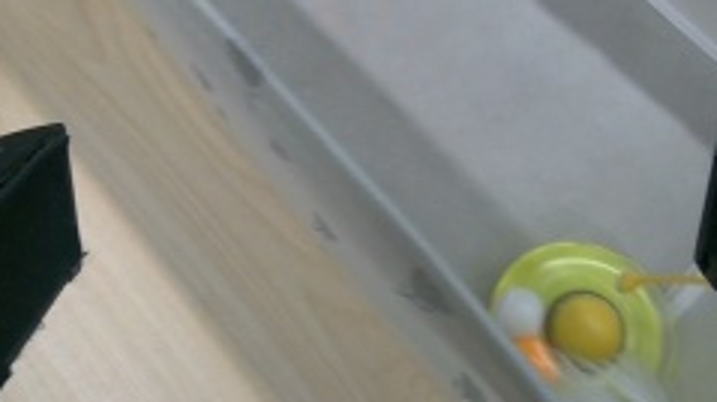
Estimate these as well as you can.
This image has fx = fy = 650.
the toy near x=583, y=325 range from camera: 31 cm
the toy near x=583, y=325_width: 3 cm
